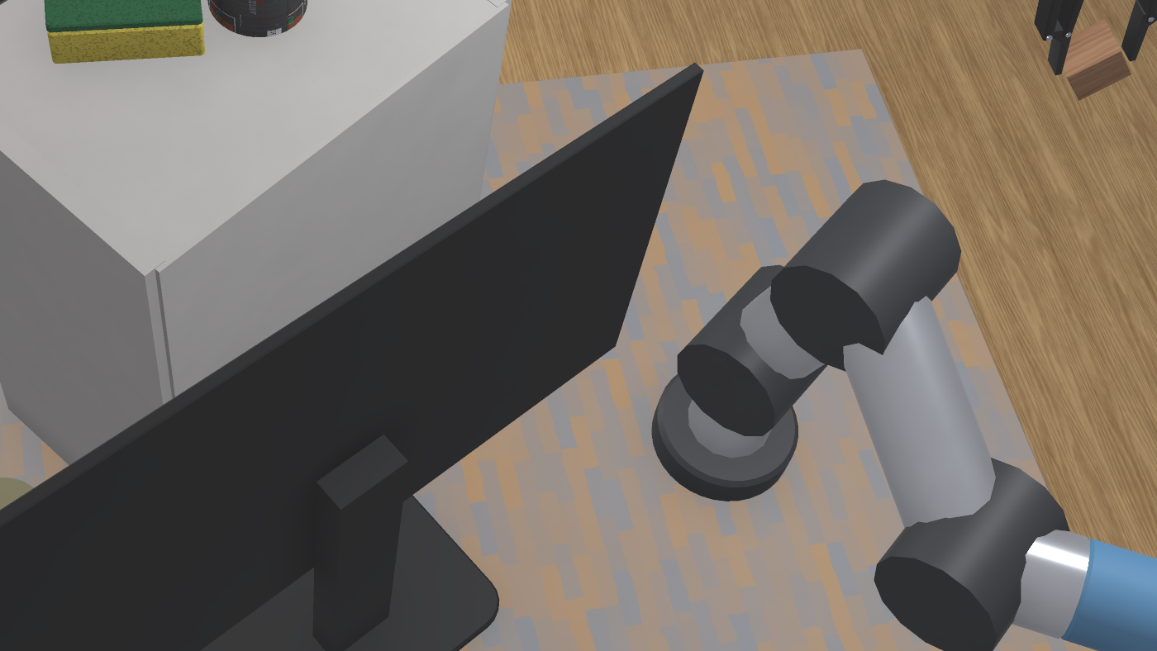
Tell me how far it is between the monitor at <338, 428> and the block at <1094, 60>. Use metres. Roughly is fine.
0.7 metres.
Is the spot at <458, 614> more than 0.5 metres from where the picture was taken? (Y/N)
Y.
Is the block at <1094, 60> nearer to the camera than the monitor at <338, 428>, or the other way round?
The monitor.
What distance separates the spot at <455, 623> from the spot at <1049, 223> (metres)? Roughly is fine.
1.8 metres.
